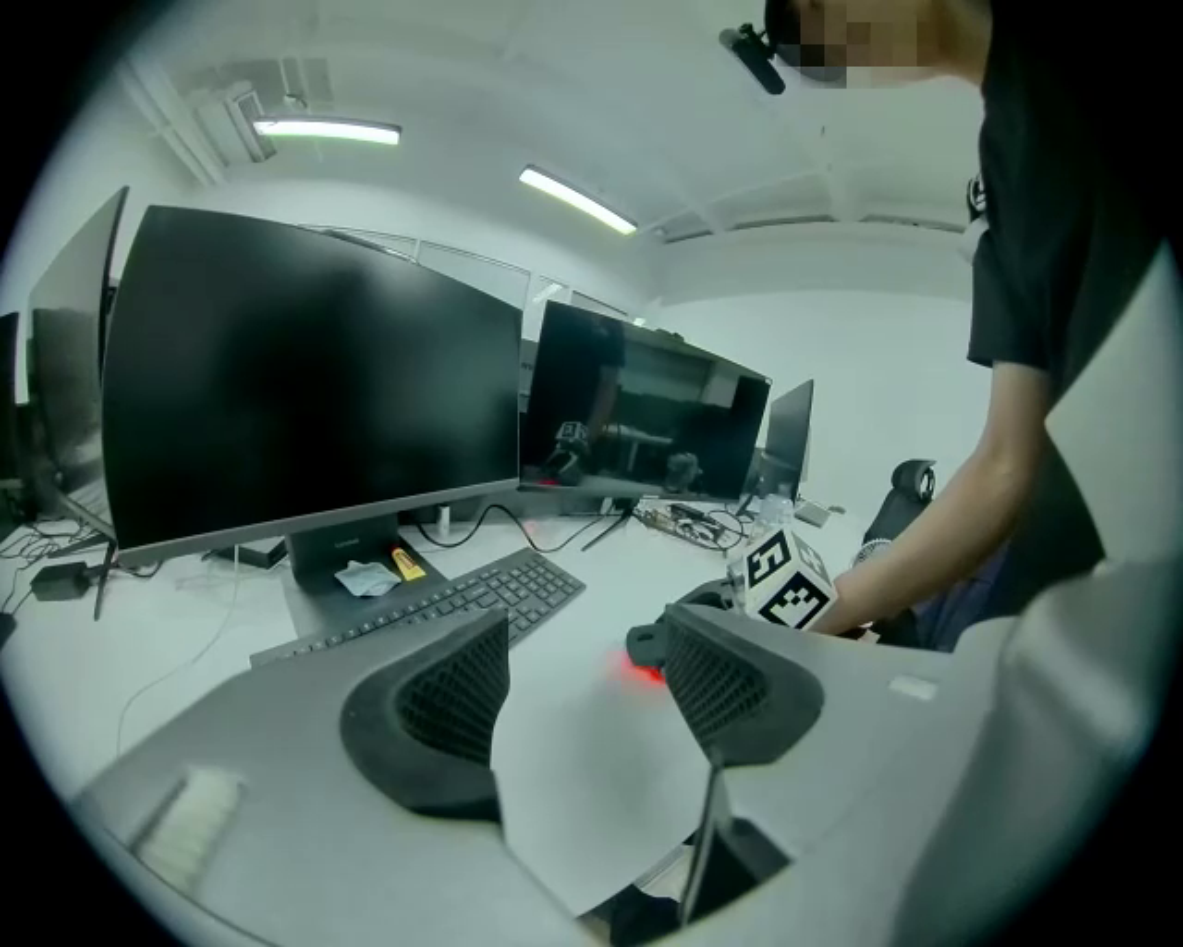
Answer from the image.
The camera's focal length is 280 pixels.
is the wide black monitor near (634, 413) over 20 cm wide Yep.
